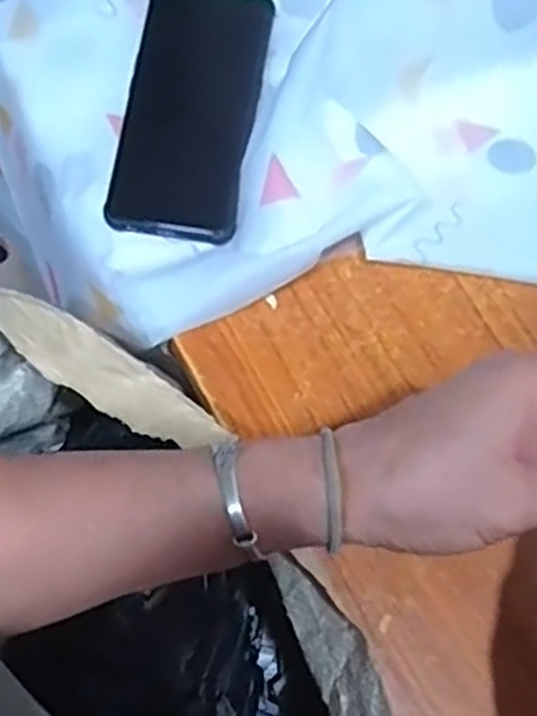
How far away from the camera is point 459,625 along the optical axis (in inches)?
15.26

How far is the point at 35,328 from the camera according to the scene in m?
0.418

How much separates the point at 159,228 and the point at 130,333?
0.064 metres

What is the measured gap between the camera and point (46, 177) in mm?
512

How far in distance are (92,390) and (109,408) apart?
0.55 inches

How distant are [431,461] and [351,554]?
5.71 inches

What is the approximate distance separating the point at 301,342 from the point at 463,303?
9.5 cm

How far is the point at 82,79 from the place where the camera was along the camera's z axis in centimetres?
51.3

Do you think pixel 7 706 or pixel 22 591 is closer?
pixel 22 591

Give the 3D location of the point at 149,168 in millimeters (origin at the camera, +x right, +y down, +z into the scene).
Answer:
(-69, -107, 492)

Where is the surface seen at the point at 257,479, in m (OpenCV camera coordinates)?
(-0.004, 0.045, 0.288)

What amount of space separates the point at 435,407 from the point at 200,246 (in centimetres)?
22.7

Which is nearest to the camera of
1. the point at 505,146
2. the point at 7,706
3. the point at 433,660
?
the point at 433,660

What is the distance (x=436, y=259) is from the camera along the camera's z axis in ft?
1.517

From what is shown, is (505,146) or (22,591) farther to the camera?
(505,146)

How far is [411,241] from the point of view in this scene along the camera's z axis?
18.17 inches

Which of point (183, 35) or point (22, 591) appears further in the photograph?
point (183, 35)

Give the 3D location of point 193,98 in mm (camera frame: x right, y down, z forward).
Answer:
(-43, -148, 503)

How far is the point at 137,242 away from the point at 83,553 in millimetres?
234

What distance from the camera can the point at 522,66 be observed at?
50.8 cm

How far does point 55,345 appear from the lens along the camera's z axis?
0.418 m

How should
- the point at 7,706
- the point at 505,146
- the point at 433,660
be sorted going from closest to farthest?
the point at 433,660, the point at 7,706, the point at 505,146

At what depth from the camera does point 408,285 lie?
46.8 centimetres
